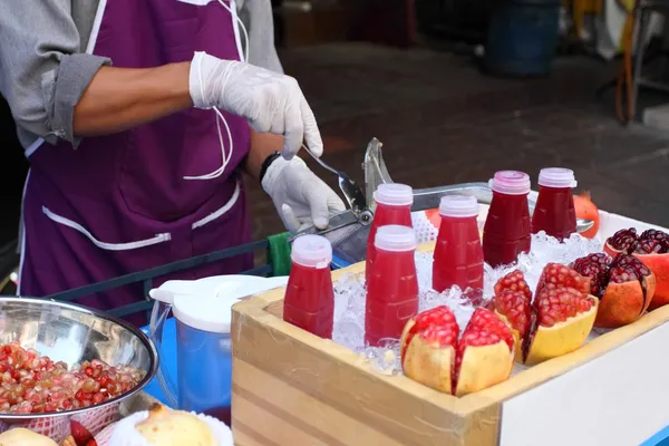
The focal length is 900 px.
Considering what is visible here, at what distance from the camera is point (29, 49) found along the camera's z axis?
69.1 inches

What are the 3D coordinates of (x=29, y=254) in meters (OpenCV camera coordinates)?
(-0.74, 0.08, 2.17)

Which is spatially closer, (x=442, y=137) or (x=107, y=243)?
(x=107, y=243)

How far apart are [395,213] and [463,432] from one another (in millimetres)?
385

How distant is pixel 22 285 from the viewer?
2.21 metres

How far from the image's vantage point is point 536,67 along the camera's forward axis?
868 cm

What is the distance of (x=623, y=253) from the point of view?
139cm

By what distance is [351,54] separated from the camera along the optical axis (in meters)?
9.31

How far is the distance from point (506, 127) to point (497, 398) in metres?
6.25

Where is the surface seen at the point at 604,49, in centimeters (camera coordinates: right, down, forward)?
(253, -162, 839)

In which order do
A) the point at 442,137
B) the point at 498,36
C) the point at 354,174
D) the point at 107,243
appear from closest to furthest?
the point at 107,243, the point at 354,174, the point at 442,137, the point at 498,36

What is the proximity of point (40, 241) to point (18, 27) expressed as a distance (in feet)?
1.90

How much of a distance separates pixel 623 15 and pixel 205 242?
694cm

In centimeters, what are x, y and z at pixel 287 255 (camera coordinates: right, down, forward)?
(-10, 7, 197)

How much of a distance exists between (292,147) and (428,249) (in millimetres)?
483

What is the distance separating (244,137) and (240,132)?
0.07 ft

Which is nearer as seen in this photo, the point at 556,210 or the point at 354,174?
the point at 556,210

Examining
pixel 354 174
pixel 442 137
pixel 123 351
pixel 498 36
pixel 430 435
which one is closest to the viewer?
pixel 430 435

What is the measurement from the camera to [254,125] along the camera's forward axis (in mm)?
1842

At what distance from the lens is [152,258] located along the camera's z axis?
2127mm

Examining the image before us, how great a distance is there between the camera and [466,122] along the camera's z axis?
722 cm

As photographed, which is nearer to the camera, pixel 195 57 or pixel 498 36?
pixel 195 57

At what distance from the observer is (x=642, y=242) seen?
1480 mm
